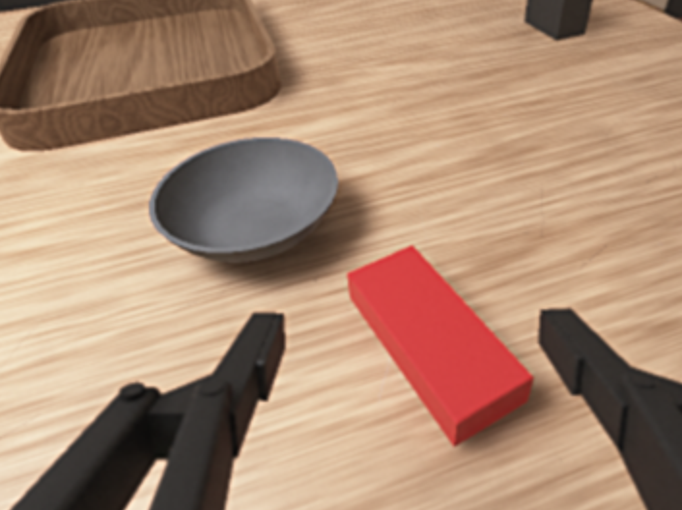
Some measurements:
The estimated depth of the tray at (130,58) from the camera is 516 millimeters.
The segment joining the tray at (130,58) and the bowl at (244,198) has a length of 276 millimeters.
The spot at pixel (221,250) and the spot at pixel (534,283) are 163 millimeters apart.
